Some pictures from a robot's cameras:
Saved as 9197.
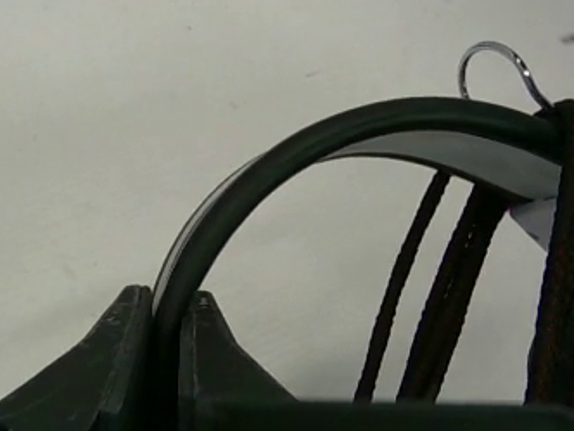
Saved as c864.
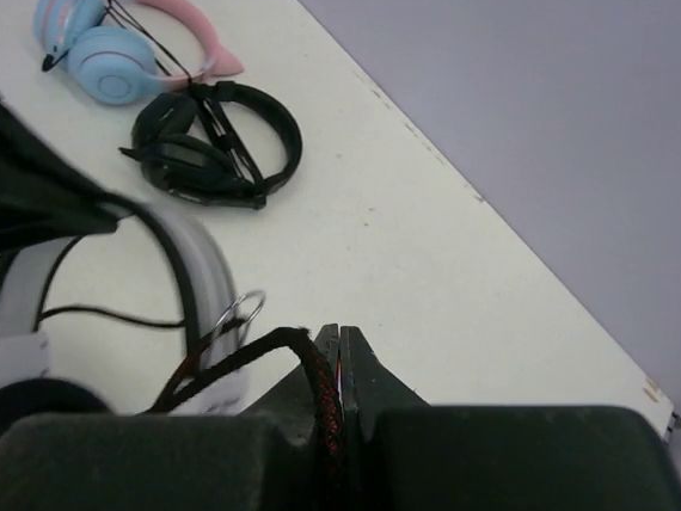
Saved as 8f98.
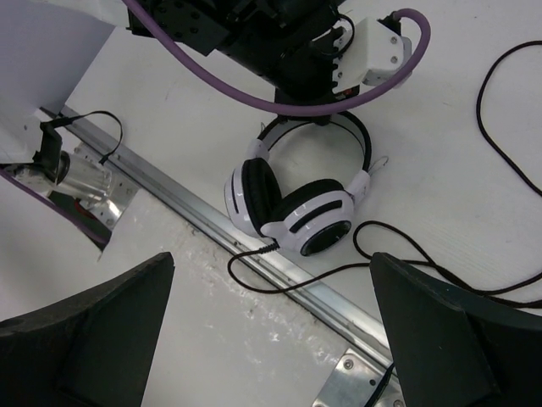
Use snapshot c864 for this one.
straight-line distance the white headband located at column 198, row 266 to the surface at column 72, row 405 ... 0.134 m
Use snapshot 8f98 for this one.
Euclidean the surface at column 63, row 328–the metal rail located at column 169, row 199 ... 0.480 m
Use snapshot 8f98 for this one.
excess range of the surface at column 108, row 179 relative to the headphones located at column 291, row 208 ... 0.224 m
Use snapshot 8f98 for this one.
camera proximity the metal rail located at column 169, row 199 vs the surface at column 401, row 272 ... The surface at column 401, row 272
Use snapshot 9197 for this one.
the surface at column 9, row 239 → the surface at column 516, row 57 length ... 0.364 m
